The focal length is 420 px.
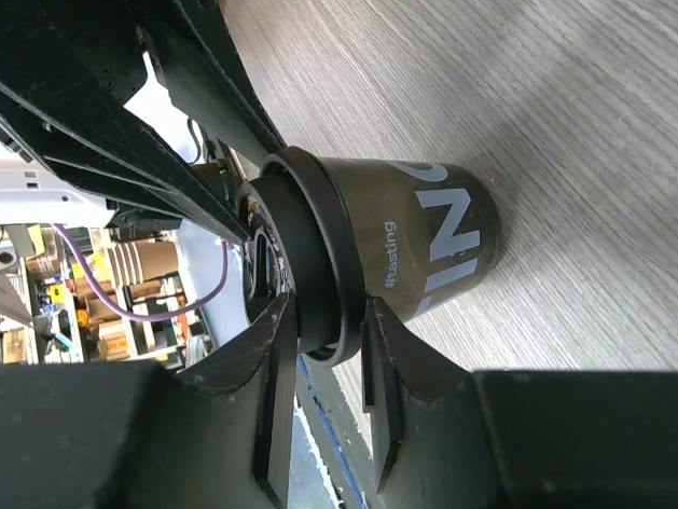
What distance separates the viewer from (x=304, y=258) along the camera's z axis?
0.14 metres

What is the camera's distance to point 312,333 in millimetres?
145

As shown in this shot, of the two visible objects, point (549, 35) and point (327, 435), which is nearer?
point (549, 35)

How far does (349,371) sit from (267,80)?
27.3 centimetres

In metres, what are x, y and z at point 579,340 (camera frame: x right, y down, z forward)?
(0.101, 0.036, 0.175)

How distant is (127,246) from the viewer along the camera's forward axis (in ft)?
2.81

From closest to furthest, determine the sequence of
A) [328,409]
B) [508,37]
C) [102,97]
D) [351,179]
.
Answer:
[102,97] → [351,179] → [508,37] → [328,409]

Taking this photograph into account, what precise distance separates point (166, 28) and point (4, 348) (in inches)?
154.59

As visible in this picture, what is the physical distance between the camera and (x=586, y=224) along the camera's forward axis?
0.16 meters

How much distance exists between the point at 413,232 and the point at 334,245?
36 millimetres

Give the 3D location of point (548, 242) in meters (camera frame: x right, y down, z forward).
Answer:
(0.089, -0.005, 0.179)

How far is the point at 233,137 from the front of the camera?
18.6 centimetres

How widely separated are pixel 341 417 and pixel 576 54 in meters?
0.34

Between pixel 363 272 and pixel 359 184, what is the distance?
0.03 m

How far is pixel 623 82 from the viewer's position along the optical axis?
0.14 meters

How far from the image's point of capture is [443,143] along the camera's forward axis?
219mm

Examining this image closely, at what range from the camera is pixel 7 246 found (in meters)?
0.83

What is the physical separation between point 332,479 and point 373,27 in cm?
40.6

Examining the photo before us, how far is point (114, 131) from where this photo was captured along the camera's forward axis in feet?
0.43

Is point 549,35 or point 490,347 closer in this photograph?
point 549,35

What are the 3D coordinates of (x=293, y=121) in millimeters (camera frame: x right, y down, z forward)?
(-39, -114, 360)

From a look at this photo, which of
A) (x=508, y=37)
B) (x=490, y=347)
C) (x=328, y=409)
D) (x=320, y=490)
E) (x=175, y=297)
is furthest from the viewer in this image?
(x=175, y=297)

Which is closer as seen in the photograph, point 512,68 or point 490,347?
point 512,68
